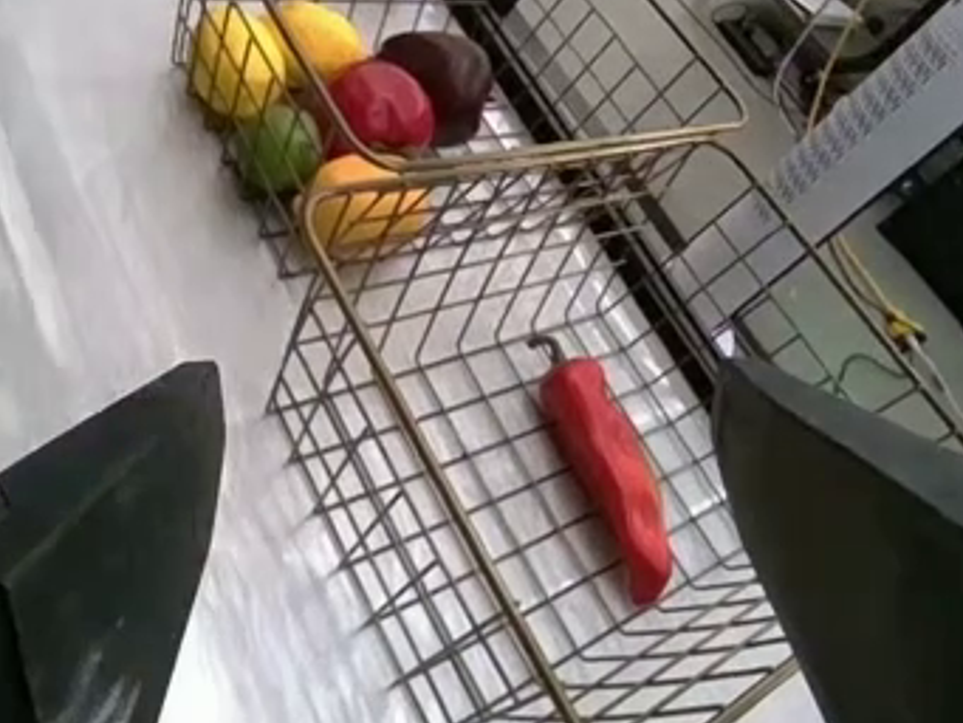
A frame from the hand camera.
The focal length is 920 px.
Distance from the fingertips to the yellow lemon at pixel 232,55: 0.424 meters.
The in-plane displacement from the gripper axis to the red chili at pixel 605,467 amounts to 0.102 meters right and 0.210 meters down.
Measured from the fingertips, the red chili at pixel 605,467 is 0.376 meters away.
